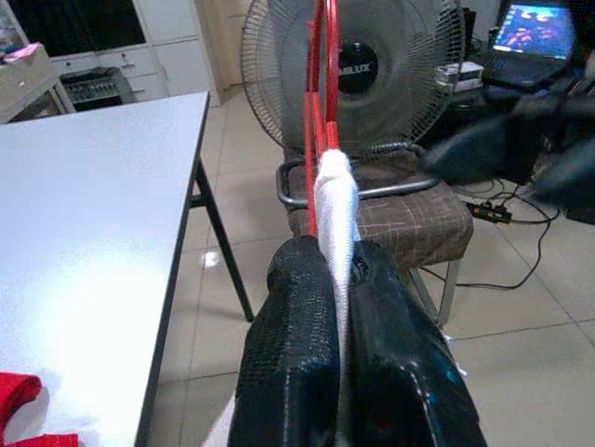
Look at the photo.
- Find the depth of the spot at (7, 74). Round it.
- 119 centimeters
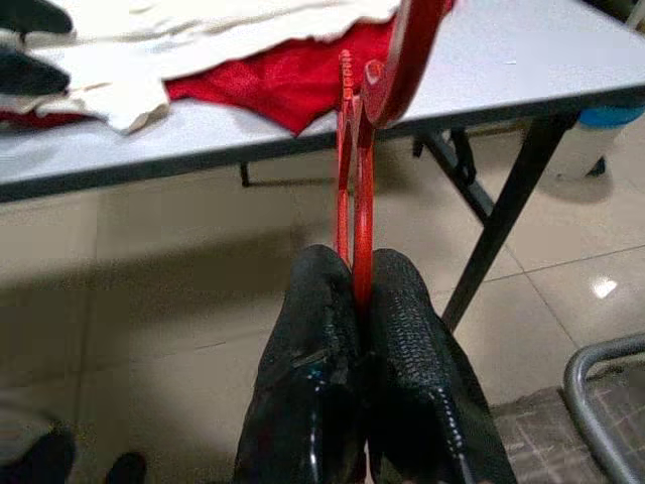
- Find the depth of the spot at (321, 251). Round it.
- 8 centimeters
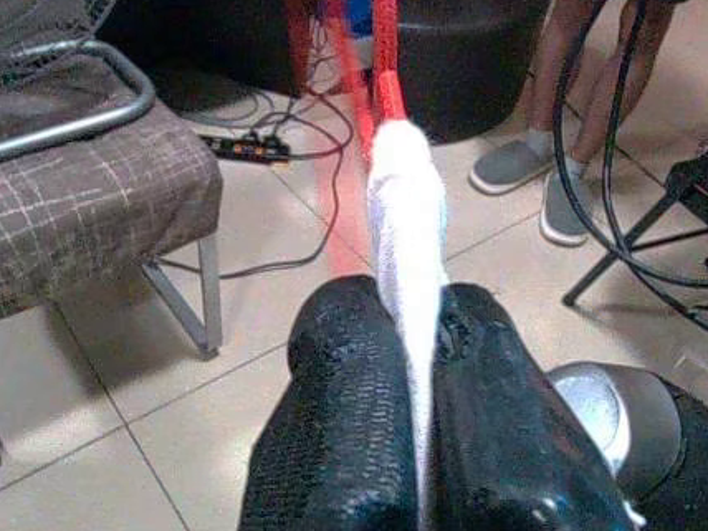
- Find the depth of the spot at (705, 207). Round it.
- 118 centimeters
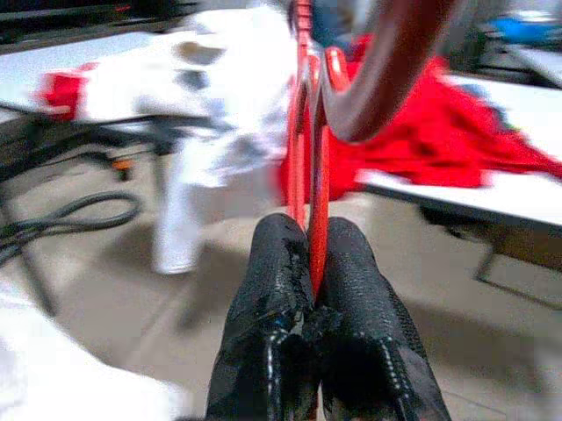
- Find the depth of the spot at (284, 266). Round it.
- 7 centimeters
